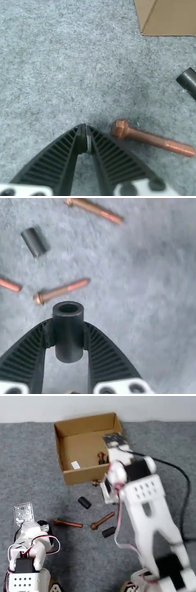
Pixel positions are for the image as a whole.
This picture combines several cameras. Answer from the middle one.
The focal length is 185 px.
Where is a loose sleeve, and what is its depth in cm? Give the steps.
Location: (34, 242)
Endpoints: (26, 229), (40, 254)
Apparent size = sqrt((40 - 26)^2 + (254 - 229)^2) = 29 px
True size: about 3.3 cm
Distance = focal length * true size / apparent size = 185 * 3.3 / 29 = 21.1 cm
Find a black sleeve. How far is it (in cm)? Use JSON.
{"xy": [68, 314], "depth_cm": 11.5}
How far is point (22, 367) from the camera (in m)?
0.09
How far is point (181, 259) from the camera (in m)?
0.24
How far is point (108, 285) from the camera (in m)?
0.25
